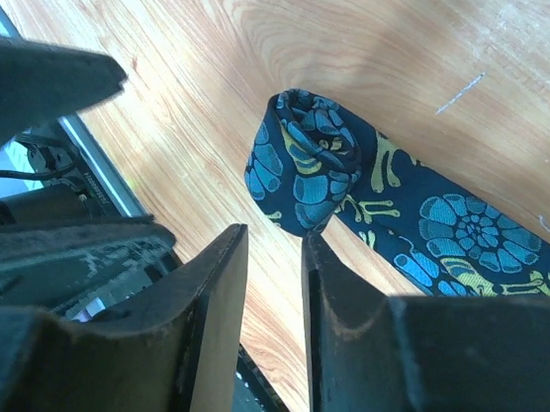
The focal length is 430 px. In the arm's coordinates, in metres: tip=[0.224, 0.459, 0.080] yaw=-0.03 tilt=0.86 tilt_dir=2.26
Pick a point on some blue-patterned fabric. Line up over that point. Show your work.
Blue-patterned fabric: pixel (326, 166)
Where the gripper would land: (316, 213)
Offset right in the picture ≈ 0.003 m
Offset up in the picture ≈ 0.019 m
Picture right, in the arm's axes = (cos(yaw), sin(yaw)) = (cos(-0.03), sin(-0.03)) = (1.000, -0.030)
Picture up, in the arm's axes = (-sin(yaw), cos(yaw)) = (0.030, 1.000)
Move = offset right · picture right + offset up · picture up = 0.003 · (1.000, -0.030) + 0.019 · (0.030, 1.000) = (0.004, 0.019) m
Target = tip + move = (0.224, 0.459) + (0.004, 0.019) = (0.228, 0.478) m
Distance to move = √(0.004² + 0.019²) = 0.019 m
Lined up already (within 0.02 m)? 0.019 < 0.02, so yes
